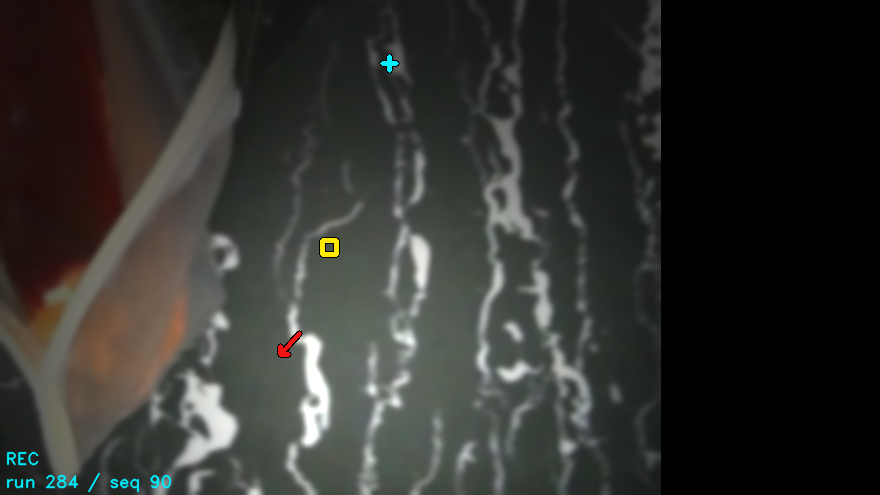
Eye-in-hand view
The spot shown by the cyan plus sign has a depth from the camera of seventeen inches.
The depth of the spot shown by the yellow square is sixteen inches.
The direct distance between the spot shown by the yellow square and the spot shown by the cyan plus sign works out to four inches.
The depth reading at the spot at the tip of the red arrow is sixteen inches.
